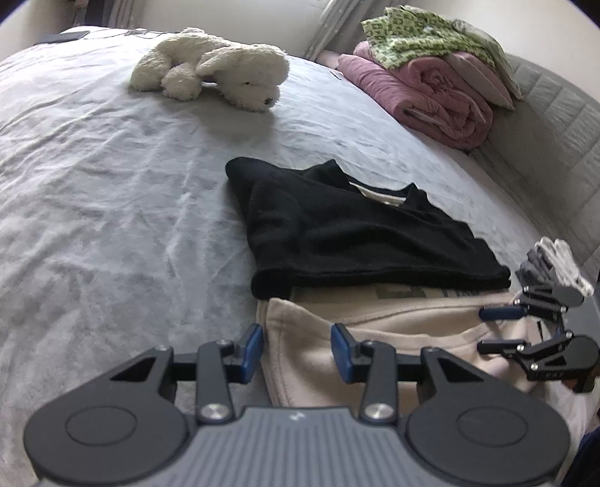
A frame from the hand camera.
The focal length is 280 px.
Input: Along the viewing direction, how far away is pixel column 353, row 115, in m? Leave out the unit.
Output: 0.616
Input: What's the depth to pixel column 461, row 255, in m? Leave out the unit.
Output: 0.322
Input: How far apart, point to point, are pixel column 358, row 183 and pixel column 461, row 255, in m? Leave out the unit.
Output: 0.167
Input: Find the distance between pixel column 107, row 356 and the camera. I need it in m. Leave out the unit.
Output: 0.120
Input: What's the distance from my viewpoint to pixel column 358, row 183, in m? Leave out the unit.
Output: 0.353
Input: How far off is pixel column 237, row 121 from whoever took this picture, in m? Leave out the unit.
Output: 0.357
Input: Could you estimate how far pixel column 311, row 339 is from the camera, in m? Leave out the unit.
Output: 0.161
